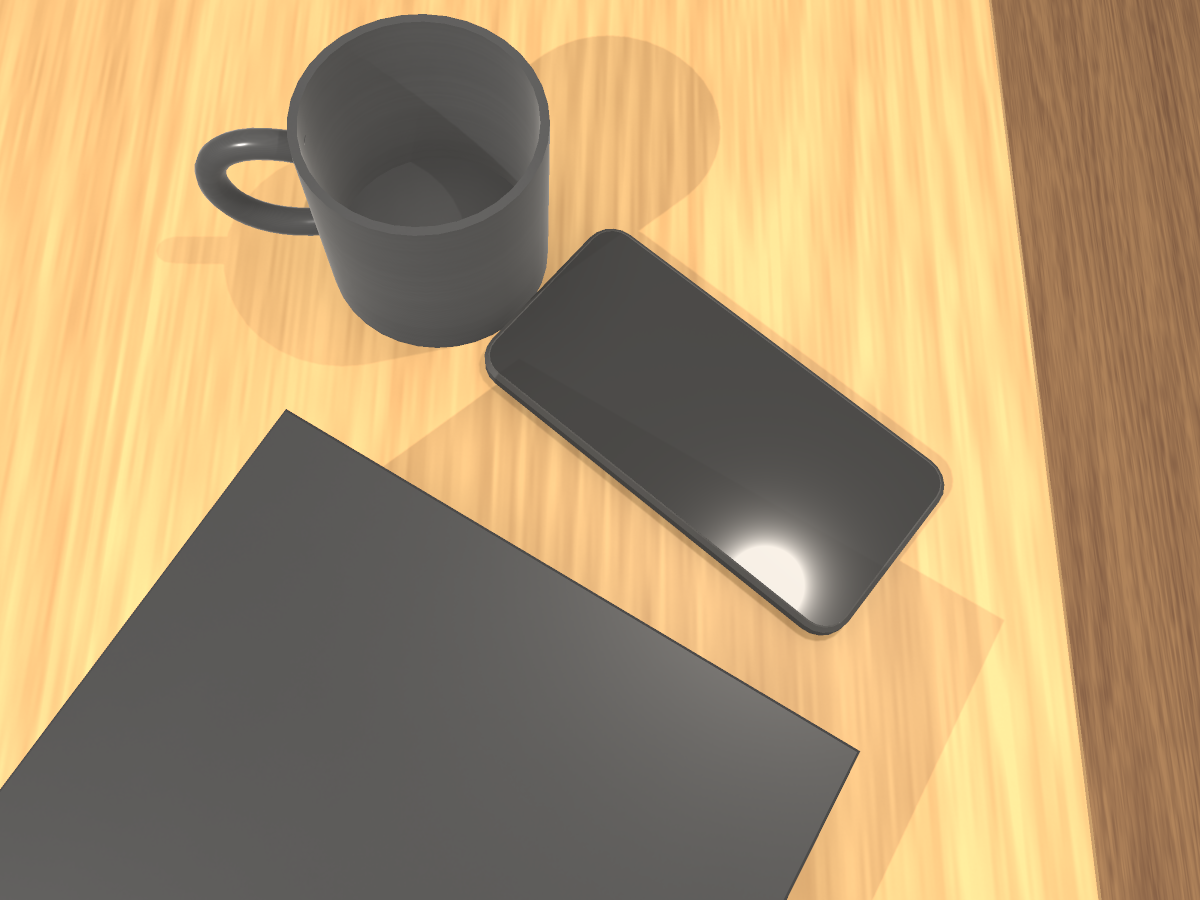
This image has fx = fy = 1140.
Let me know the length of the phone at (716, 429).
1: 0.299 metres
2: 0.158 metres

2

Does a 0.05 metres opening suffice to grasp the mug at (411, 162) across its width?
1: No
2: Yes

1

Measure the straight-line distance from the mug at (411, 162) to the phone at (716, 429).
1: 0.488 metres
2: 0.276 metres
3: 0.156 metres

3

